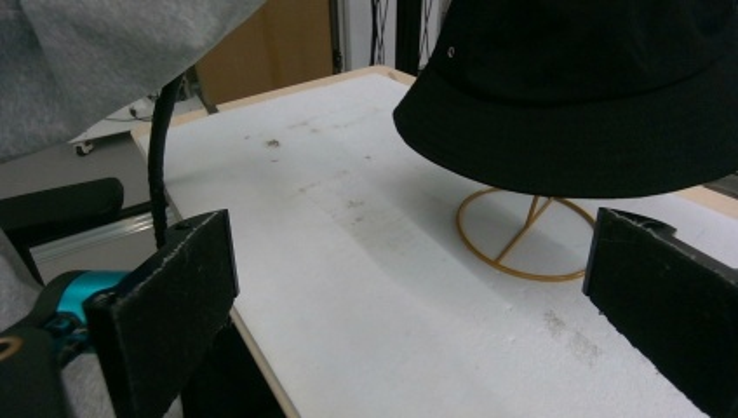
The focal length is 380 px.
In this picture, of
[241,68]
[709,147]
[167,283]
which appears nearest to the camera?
[167,283]

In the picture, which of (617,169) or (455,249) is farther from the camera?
(455,249)

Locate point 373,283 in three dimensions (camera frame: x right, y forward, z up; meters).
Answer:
(0.005, 0.364, -0.072)

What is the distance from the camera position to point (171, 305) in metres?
0.06

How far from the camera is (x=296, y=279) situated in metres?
0.37

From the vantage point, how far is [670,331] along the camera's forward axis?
0.07 meters

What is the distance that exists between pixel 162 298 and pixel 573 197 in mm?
247

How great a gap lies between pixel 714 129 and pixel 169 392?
1.049 ft

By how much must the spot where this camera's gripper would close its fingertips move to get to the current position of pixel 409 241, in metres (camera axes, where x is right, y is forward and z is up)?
(0.036, 0.299, -0.029)

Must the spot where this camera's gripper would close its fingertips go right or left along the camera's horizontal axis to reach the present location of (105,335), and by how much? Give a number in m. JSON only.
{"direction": "left", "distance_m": 0.045}

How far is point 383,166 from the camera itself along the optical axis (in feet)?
1.76

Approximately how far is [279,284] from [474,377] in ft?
0.63

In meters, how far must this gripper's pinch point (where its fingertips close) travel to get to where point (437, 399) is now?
0.21

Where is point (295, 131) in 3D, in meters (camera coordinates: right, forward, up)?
(-0.123, 0.635, 0.129)

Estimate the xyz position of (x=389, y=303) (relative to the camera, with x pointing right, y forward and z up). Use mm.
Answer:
(19, 344, -87)

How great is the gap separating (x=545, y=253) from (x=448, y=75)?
209 millimetres

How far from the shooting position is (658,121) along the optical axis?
0.803 ft

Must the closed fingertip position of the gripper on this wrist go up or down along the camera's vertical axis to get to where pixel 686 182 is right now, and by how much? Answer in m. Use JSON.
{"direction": "up", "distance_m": 0.023}

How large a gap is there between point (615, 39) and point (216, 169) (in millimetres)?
483

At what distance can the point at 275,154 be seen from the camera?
571 mm

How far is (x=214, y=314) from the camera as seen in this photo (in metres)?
0.07

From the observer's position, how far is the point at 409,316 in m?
0.33

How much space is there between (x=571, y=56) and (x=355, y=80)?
2.045 ft

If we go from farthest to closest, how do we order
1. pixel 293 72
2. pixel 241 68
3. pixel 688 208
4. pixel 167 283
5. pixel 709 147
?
pixel 293 72
pixel 241 68
pixel 688 208
pixel 709 147
pixel 167 283

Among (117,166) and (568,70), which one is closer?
(568,70)

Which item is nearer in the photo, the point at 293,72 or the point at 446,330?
the point at 446,330

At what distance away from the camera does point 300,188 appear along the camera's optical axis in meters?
0.50
